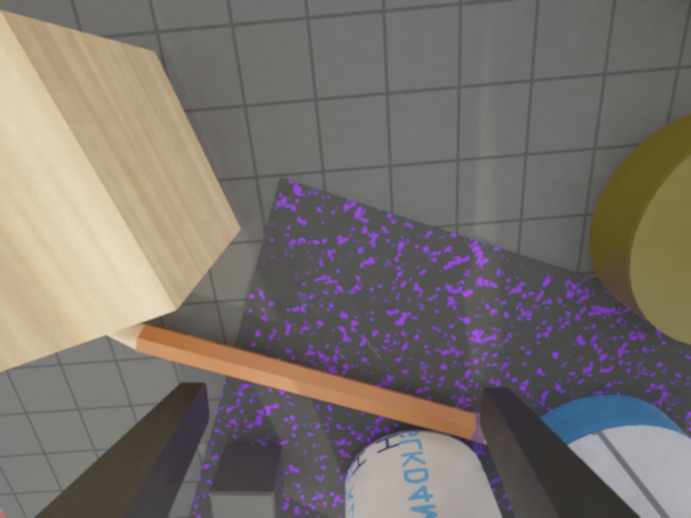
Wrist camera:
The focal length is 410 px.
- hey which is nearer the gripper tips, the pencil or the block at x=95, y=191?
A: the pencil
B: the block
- A
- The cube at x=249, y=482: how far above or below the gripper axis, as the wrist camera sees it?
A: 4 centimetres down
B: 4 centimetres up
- A
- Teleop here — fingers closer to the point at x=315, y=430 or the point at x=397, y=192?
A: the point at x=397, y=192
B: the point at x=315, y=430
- B
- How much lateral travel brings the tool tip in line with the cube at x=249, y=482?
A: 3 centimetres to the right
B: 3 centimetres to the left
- B
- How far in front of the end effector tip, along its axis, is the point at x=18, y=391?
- 2 centimetres
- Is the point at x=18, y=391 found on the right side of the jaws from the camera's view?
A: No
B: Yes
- A
